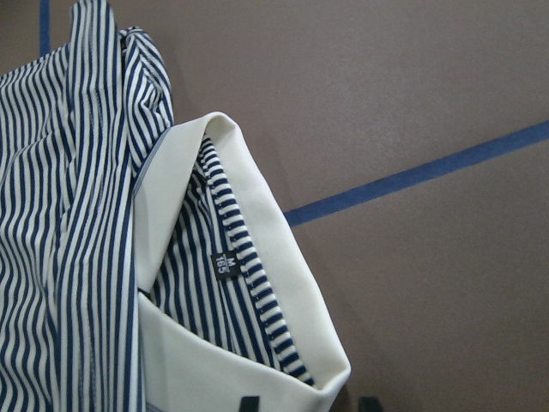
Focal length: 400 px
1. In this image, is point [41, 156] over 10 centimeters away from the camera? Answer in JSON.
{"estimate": true}
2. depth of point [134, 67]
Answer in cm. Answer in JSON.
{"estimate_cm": 27.0}
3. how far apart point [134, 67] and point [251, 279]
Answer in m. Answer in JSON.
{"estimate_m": 0.171}
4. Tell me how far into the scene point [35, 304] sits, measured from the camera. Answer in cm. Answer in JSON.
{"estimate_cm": 22.6}
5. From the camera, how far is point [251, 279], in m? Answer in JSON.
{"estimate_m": 0.201}
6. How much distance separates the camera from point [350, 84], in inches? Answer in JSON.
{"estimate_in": 9.9}
